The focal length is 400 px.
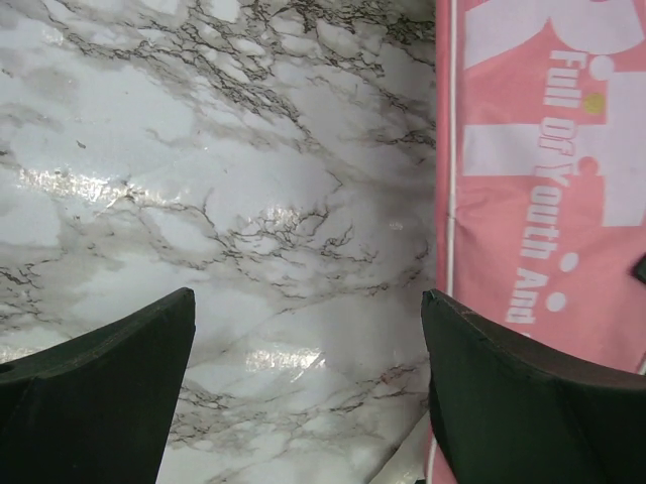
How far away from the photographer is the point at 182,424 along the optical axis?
0.275 m

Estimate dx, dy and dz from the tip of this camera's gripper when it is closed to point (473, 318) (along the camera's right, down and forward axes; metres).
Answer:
(0.047, 0.001, -0.041)

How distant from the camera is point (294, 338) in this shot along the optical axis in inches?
12.10

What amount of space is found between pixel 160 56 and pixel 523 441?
0.295m

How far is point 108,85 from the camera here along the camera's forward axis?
25.4 cm

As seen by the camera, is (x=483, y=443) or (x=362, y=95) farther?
(x=362, y=95)

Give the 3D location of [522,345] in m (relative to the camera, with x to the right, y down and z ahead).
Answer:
(0.045, 0.023, 0.090)

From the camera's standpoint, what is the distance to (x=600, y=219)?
215 mm

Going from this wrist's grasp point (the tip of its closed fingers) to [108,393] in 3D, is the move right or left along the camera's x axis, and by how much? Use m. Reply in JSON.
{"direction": "left", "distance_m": 0.043}

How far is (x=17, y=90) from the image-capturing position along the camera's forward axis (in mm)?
235

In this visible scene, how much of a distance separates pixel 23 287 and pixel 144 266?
0.069 meters

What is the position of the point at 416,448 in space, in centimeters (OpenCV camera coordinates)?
(7.6, 17.0, 33.0)

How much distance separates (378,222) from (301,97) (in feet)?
0.388

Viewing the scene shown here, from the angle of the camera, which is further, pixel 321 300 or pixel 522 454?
pixel 321 300

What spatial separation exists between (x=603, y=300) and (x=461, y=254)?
0.293ft

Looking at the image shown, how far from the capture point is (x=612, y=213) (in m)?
0.215

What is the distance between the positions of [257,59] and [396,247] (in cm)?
18.6

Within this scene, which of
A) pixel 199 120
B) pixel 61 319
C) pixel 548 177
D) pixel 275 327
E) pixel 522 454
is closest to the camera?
pixel 522 454

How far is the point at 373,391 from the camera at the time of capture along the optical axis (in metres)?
0.337

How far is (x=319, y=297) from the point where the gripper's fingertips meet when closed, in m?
0.167

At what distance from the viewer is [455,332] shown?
11.1cm

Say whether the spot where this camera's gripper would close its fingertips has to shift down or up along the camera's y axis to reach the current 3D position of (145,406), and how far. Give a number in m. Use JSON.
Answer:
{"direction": "down", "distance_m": 0.025}

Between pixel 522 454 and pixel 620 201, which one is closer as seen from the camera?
pixel 522 454

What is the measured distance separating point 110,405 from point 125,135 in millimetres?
218

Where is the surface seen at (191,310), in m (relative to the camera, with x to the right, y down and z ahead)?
(-0.049, 0.023, 0.145)

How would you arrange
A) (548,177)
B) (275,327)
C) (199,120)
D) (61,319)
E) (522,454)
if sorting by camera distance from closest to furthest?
(522,454)
(548,177)
(61,319)
(199,120)
(275,327)

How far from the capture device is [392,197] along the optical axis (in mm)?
341
